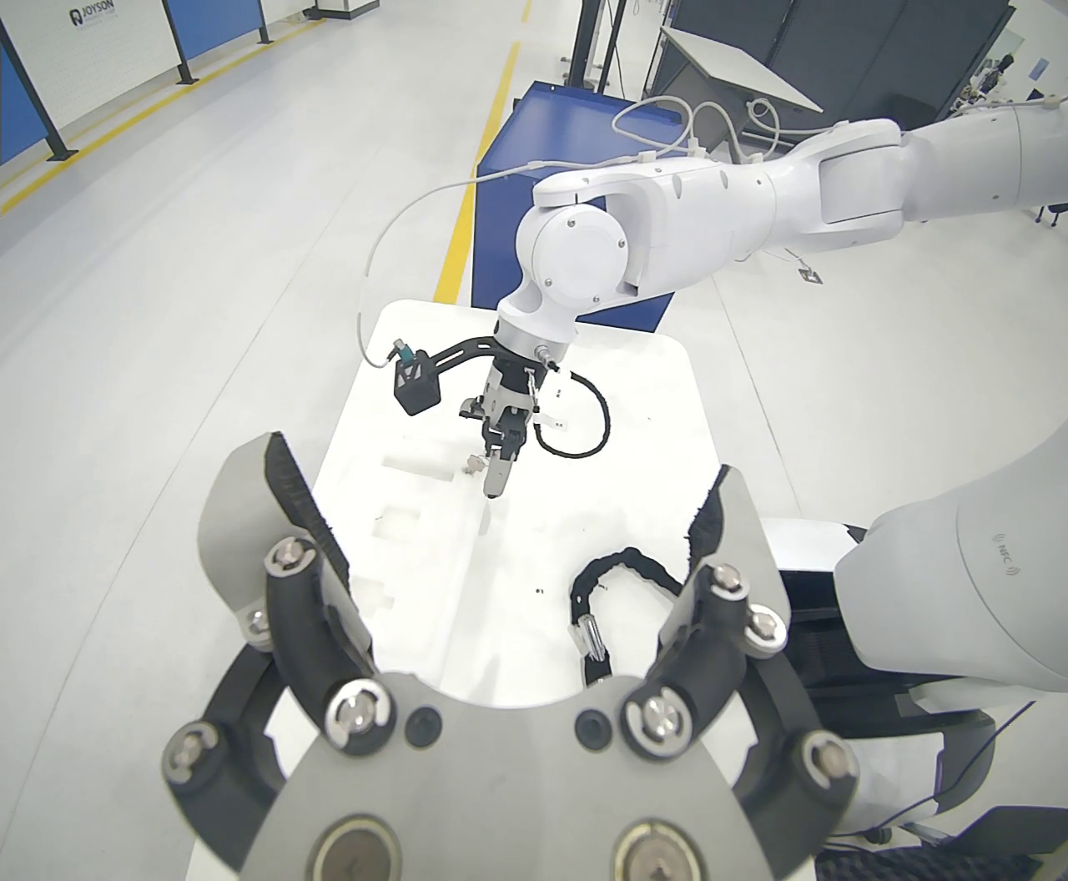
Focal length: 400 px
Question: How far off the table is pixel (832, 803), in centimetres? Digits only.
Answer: 42.2

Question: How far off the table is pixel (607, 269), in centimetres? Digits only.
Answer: 32.6

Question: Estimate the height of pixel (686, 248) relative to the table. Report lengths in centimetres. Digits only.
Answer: 34.1

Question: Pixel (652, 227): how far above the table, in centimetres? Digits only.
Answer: 35.4

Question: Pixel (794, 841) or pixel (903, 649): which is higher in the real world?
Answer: pixel (794, 841)

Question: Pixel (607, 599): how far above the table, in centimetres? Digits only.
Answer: 0.0

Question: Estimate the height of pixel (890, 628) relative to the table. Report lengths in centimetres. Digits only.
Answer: 8.5

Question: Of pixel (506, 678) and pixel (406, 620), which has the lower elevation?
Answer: pixel (506, 678)

